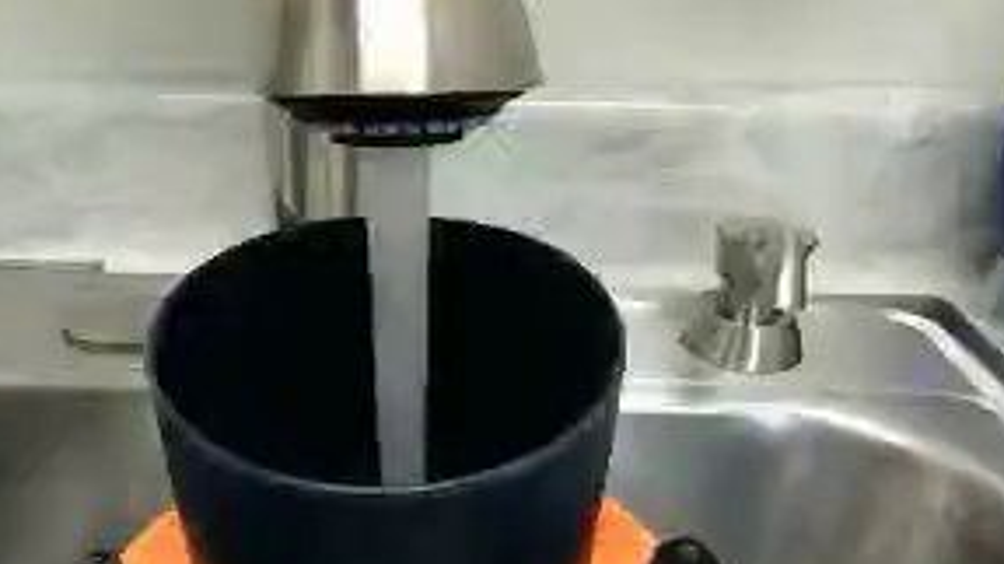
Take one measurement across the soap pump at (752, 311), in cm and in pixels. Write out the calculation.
Physical size ≈ 6.6 cm
Opposite edges: (734, 369), (780, 222)
Apparent size = √((780 − 734)² + (369 − 222)²) = 154 px
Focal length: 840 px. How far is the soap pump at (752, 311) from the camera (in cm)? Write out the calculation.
Distance from the camera = focal length × physical size / apparent size = 840 × 6.6 / 154 = 36.0 cm
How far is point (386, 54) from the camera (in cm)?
13.4
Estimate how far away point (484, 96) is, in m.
0.137
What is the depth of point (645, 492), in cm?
36.8
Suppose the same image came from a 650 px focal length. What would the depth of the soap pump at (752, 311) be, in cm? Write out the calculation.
Distance from the camera = focal length × physical size / apparent size = 650 × 6.6 / 154 = 27.9 cm
